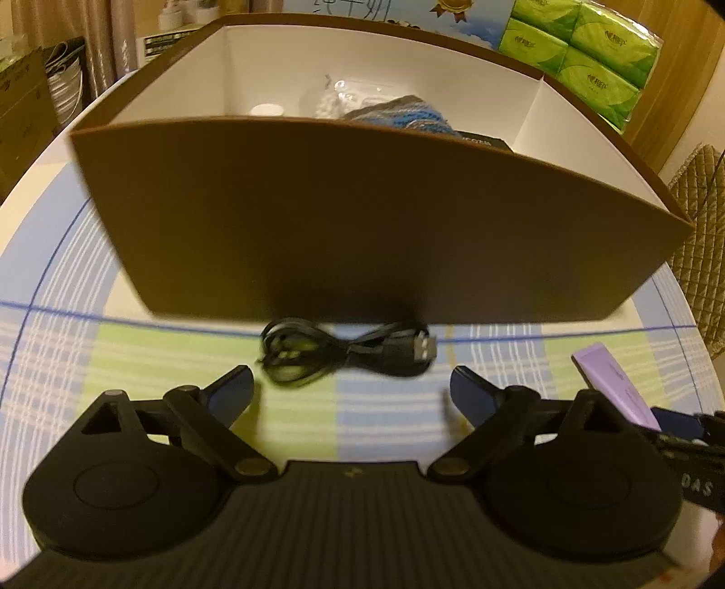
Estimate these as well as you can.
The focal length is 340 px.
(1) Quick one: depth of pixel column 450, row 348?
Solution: 7.7 in
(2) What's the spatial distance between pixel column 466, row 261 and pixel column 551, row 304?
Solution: 3.6 in
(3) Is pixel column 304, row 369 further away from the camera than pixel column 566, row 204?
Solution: Yep
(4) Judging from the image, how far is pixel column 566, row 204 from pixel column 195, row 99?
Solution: 9.7 in
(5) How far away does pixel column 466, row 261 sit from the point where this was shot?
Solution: 5.9 in
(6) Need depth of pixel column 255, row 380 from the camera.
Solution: 6.5 in
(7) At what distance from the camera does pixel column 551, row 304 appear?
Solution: 7.6 in
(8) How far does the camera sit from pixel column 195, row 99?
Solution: 8.0 in
